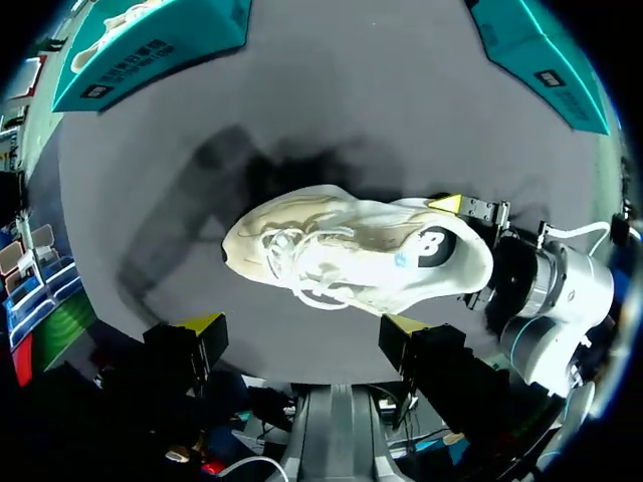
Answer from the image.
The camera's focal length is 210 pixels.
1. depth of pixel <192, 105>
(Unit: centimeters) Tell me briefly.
The camera is separated from pixel <192, 105> by 21.3 centimeters.
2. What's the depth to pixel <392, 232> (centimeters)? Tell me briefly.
The estimated depth of pixel <392, 232> from the camera is 16.6 centimeters.
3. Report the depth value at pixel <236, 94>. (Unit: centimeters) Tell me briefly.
Pixel <236, 94> lies at roughly 20.9 centimeters from the camera.
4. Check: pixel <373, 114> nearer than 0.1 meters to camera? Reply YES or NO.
NO
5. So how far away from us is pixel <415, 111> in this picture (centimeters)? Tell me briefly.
Pixel <415, 111> sits 20.2 centimeters from the camera.
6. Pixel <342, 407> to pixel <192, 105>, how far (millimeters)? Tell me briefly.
Pixel <342, 407> and pixel <192, 105> sit about 862 millimeters from each other.
